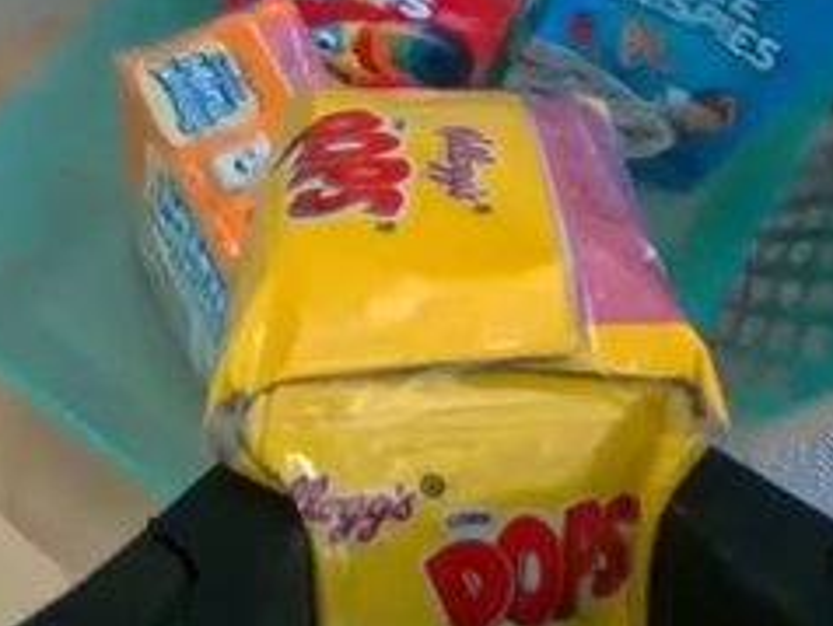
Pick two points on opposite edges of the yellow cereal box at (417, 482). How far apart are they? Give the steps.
True span ≈ 3.0 cm
Edge pixels: (267, 482), (677, 482)
Apparent span = 677 − 267 = 410 px
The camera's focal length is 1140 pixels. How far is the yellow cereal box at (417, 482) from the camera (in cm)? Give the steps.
Depth = focal length × true span ÷ apparent span = 1140 × 3.0 ÷ 410 = 8.3 cm
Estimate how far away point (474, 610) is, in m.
0.08
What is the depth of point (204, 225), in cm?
24.9
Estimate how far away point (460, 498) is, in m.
0.08
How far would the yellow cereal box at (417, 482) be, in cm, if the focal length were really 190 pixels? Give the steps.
Depth = focal length × true span ÷ apparent span = 190 × 3.0 ÷ 410 = 1.4 cm
